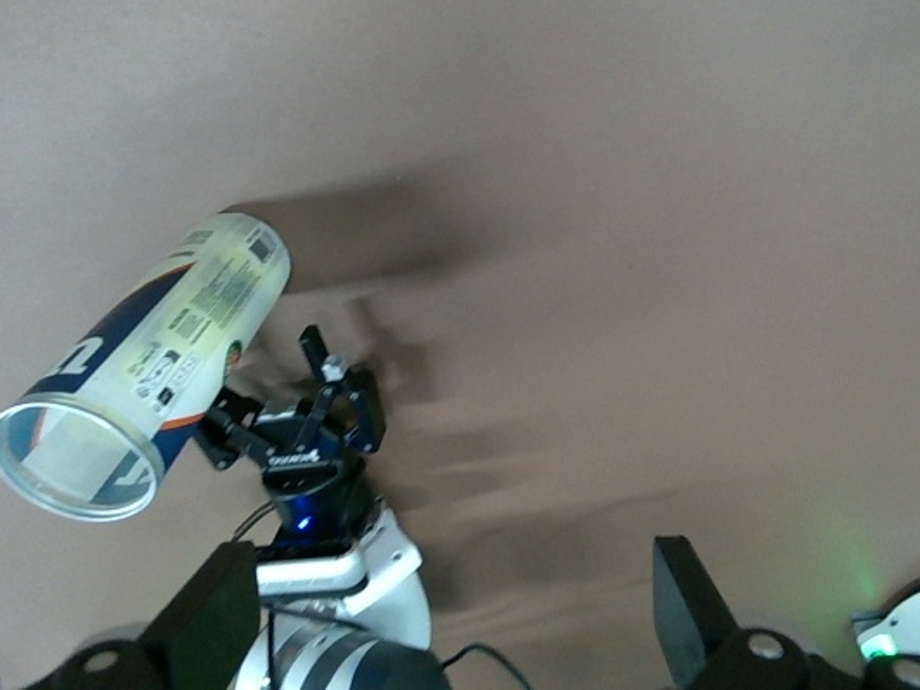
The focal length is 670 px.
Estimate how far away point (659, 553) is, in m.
0.14
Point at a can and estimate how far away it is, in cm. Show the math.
Location: (90, 439)
Edge pixels: (31, 500), (287, 253)
Apparent size = √((287 − 31)² + (500 − 253)²) = 356 px
Real size ≈ 20.8 cm
Depth = focal length × real size ÷ apparent size = 670 × 20.8 ÷ 356 = 39.1 cm
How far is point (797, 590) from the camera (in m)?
0.62
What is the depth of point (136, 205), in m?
0.47
